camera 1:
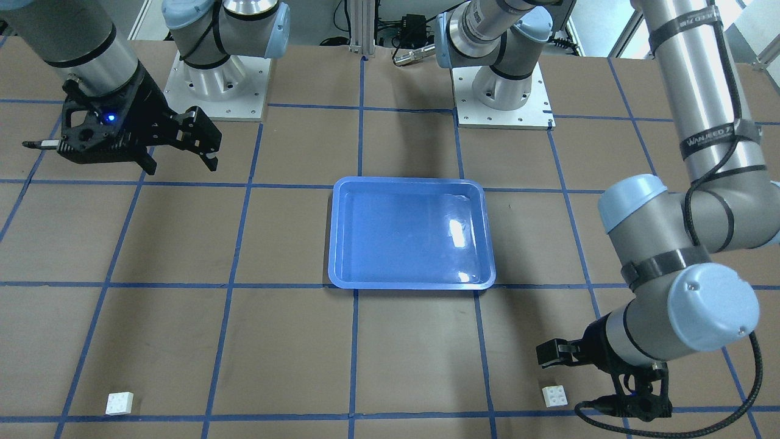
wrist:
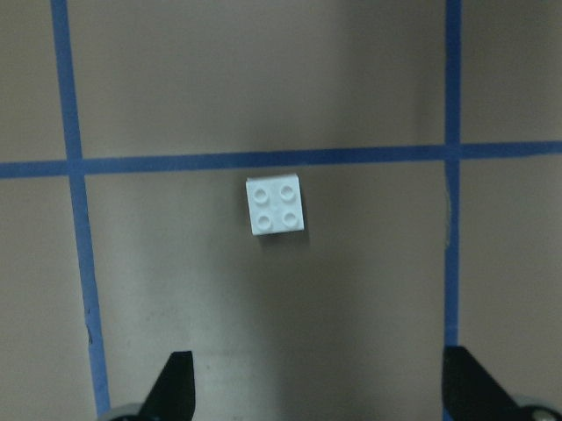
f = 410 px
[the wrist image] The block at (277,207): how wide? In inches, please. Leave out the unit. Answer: 1.3
